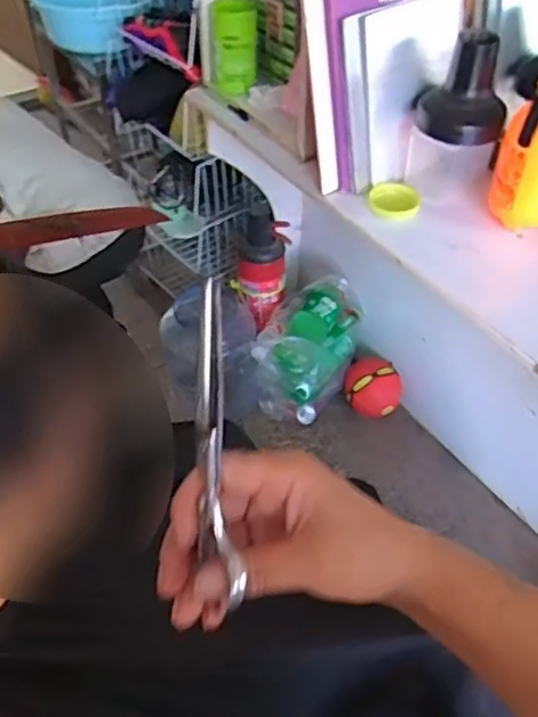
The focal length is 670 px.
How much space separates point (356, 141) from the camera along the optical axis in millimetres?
1222

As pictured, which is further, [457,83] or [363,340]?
[363,340]

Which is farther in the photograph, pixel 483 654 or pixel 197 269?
pixel 197 269

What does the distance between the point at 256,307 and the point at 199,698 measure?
136.4 centimetres

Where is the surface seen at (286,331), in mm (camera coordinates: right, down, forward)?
(44, -63, 1719)

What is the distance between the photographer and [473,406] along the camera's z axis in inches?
62.63

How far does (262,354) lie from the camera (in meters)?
1.705

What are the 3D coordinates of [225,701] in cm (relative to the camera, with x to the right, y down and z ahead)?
(-4.1, 32.7, 60.4)

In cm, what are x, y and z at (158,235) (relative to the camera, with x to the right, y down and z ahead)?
(-34.1, -37.4, 212.8)

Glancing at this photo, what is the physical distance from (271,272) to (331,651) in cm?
116.6

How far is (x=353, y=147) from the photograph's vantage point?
1.227m

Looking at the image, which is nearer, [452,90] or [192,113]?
[452,90]

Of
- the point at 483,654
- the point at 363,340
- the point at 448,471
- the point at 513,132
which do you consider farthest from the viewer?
the point at 363,340

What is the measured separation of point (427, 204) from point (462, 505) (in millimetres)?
746

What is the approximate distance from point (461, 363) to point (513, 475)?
0.958 ft

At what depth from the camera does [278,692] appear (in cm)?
68.4

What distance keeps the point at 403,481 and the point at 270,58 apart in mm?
1009

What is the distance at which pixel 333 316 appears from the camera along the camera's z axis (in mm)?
1733

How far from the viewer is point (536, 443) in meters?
1.468

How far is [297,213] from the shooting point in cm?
193.2

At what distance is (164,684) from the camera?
1.761 ft

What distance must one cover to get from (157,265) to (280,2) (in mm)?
993

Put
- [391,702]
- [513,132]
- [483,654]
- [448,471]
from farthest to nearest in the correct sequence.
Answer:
[448,471] → [513,132] → [391,702] → [483,654]
